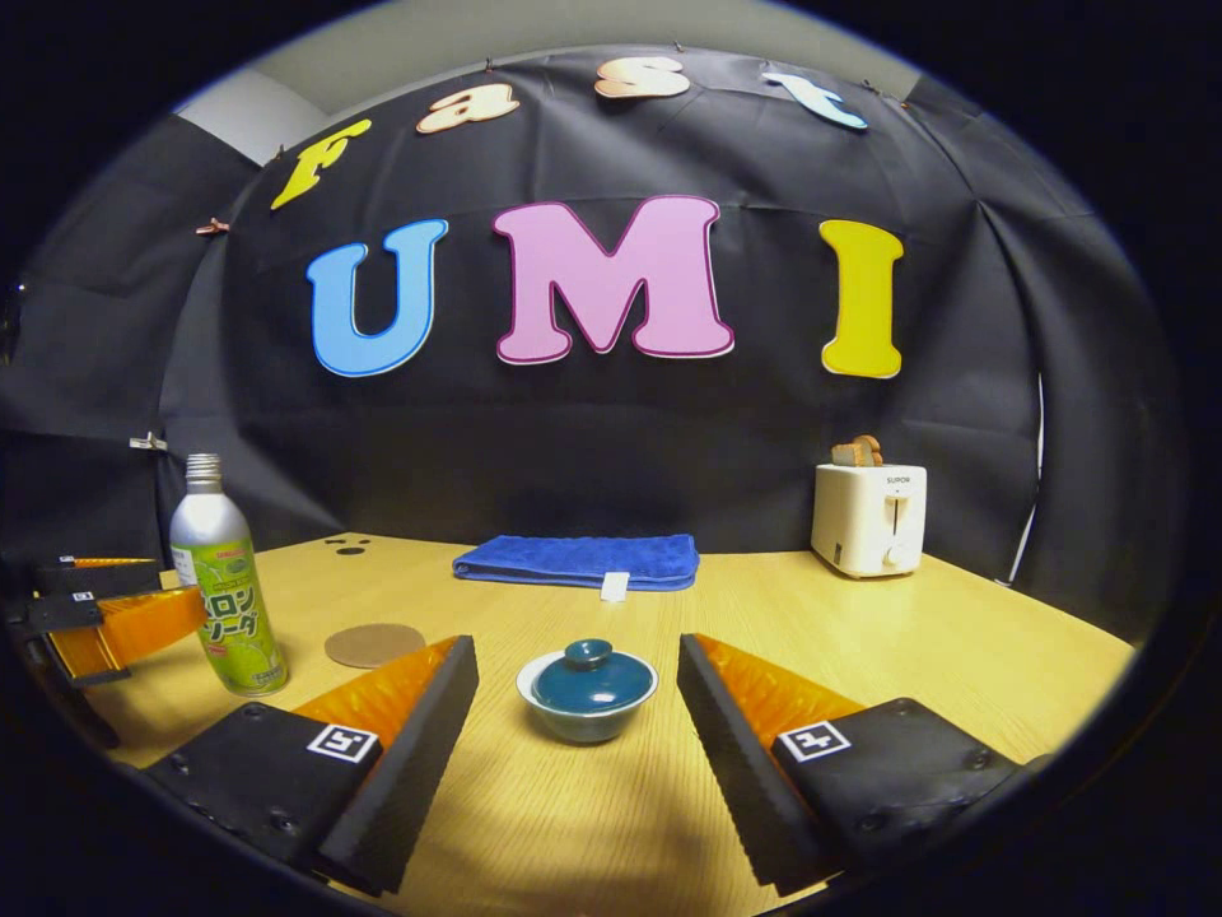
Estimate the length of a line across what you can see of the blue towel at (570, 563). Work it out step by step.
True size ~ 37.1 cm
Edge pixels: (453, 565), (698, 562)
Size in the image = sqrt((698 - 453)**2 + (565 - 562)**2) = 245 px
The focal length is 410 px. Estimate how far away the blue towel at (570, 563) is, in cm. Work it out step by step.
Distance from the camera = focal length * true size / size in the image = 410 * 37.1 / 245 = 62.1 cm
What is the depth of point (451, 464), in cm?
74.4
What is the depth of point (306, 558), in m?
0.636
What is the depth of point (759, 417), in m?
0.624
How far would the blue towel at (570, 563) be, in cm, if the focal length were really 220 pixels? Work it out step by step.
Distance from the camera = focal length * true size / size in the image = 220 * 37.1 / 245 = 33.3 cm
